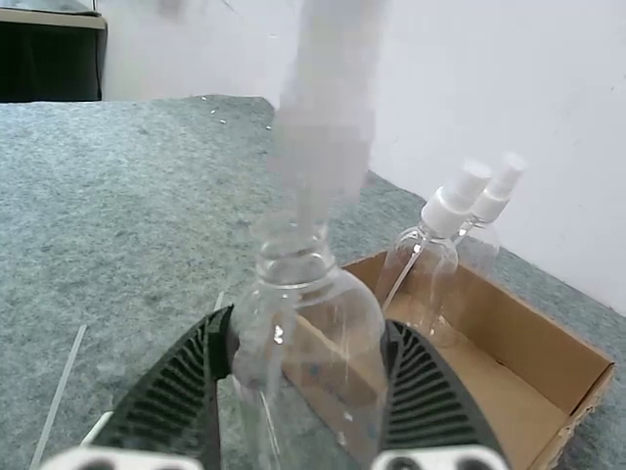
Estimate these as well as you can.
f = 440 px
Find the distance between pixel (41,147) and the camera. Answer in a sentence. It's about 46.5 centimeters away.
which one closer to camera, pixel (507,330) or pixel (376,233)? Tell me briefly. Closer: pixel (507,330)
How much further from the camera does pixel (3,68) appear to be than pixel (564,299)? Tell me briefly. 64.6 centimeters, approximately.
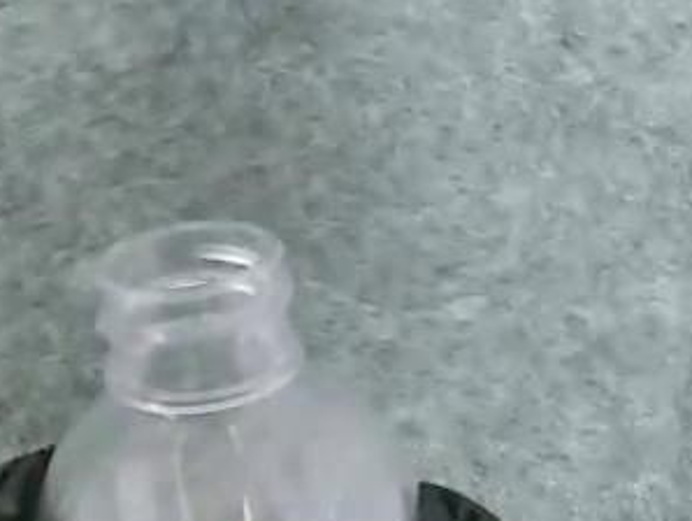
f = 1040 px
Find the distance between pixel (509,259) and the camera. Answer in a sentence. It's about 23.1 centimeters away.
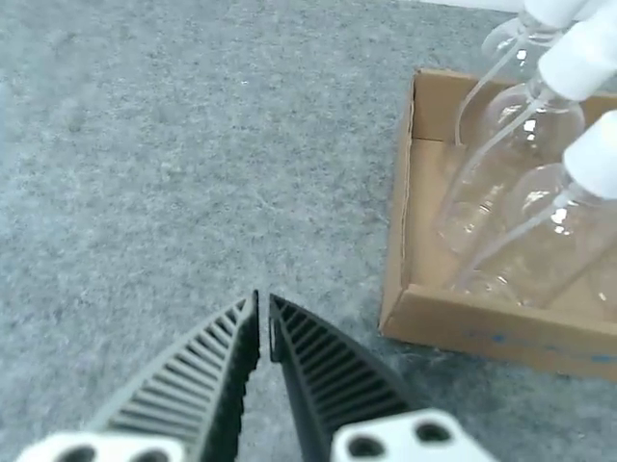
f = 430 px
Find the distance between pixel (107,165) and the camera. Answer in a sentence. It's about 26.2 centimeters away.
